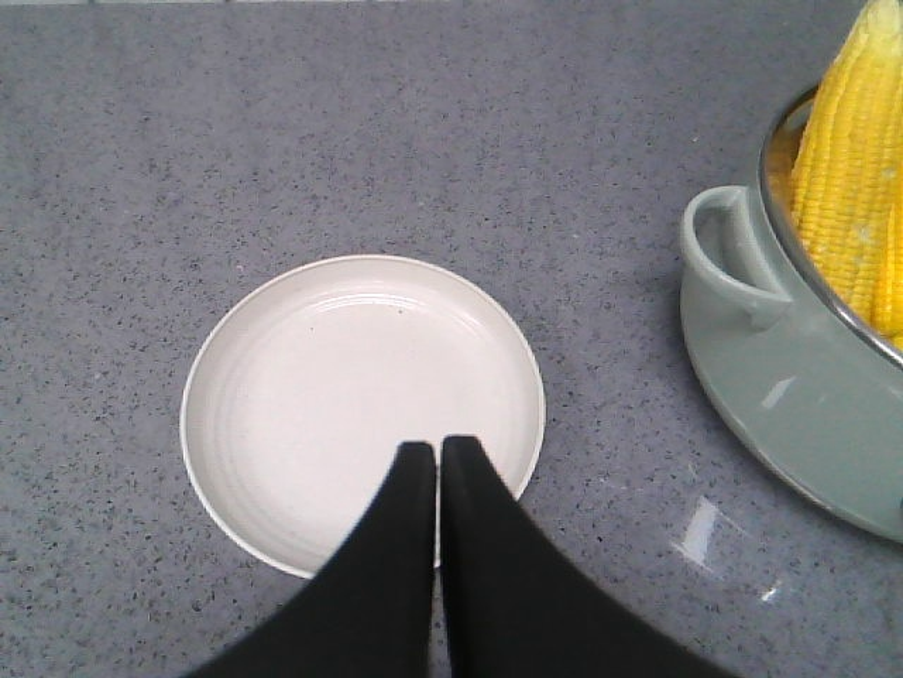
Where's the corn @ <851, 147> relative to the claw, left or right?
Right, judging by the image.
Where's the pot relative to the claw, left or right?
Right, judging by the image.
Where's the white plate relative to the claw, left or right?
Left, judging by the image.
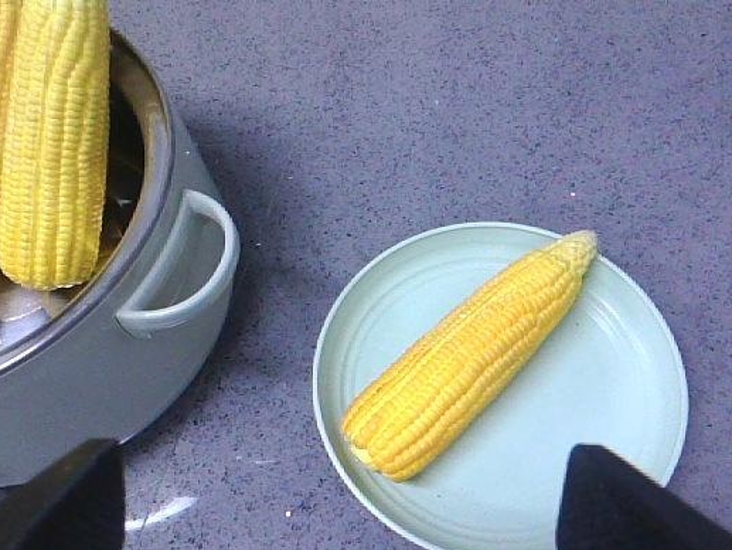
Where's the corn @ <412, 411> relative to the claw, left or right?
Right, judging by the image.
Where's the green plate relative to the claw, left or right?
Right, judging by the image.
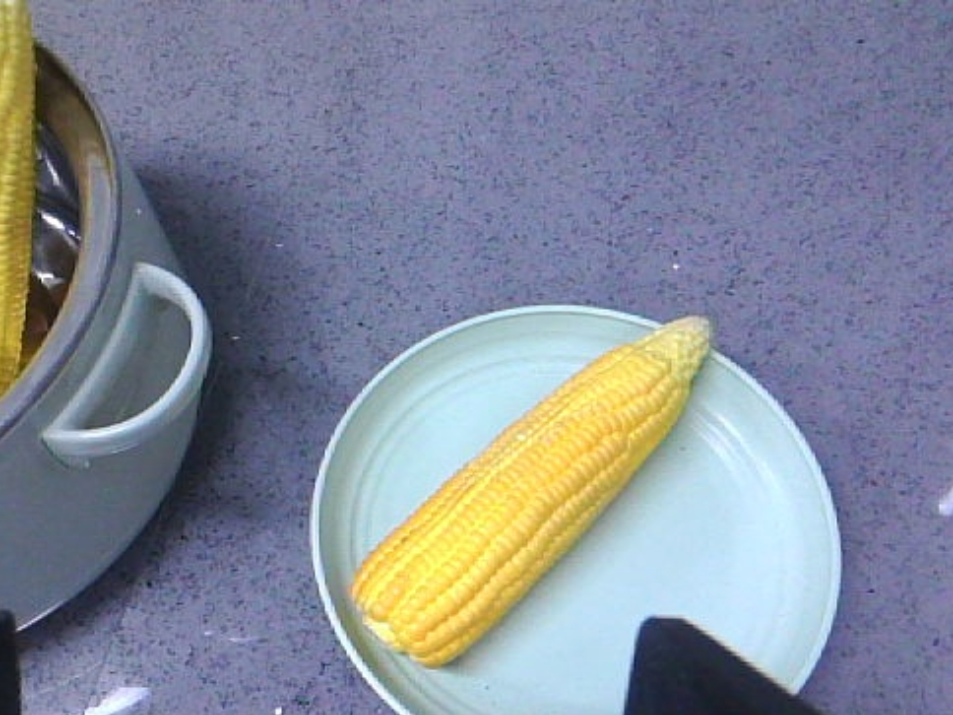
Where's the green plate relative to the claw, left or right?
Right, judging by the image.
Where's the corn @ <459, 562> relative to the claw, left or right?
Right, judging by the image.
